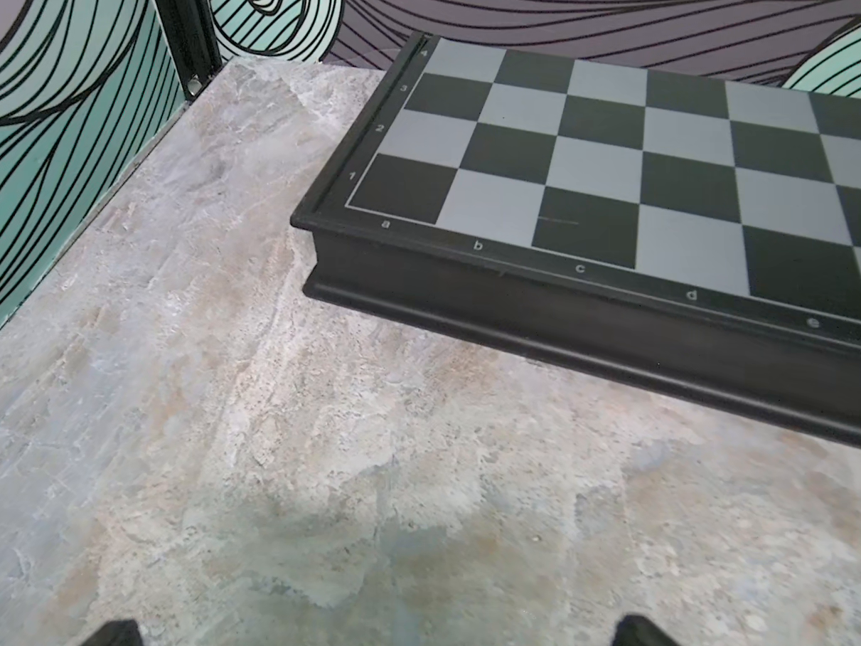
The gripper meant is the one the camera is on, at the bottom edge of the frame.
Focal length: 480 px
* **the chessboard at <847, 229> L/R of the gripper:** Right.
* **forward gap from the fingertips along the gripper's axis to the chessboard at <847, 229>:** 0.13 metres.
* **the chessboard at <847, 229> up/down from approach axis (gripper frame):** Up: 0.05 metres.
